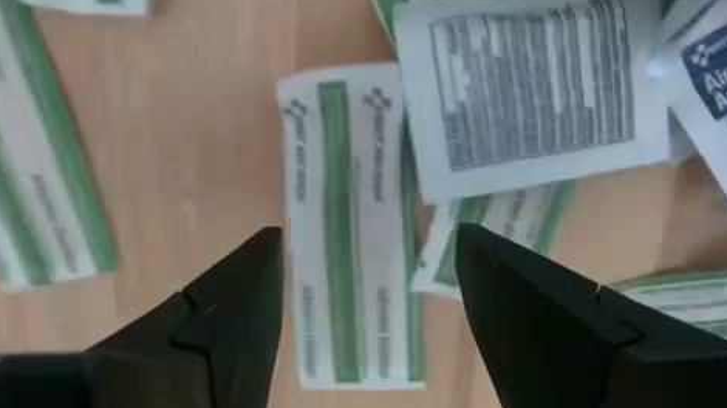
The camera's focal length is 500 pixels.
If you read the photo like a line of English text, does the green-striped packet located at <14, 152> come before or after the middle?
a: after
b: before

b

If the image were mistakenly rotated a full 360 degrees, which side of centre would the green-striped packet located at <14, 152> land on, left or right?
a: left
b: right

a

